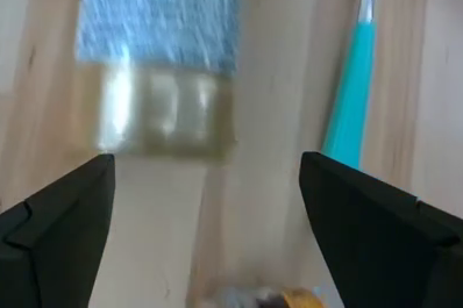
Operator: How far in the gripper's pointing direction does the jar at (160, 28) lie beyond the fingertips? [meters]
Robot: 0.012 m.
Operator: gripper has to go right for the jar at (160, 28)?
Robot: Nope.
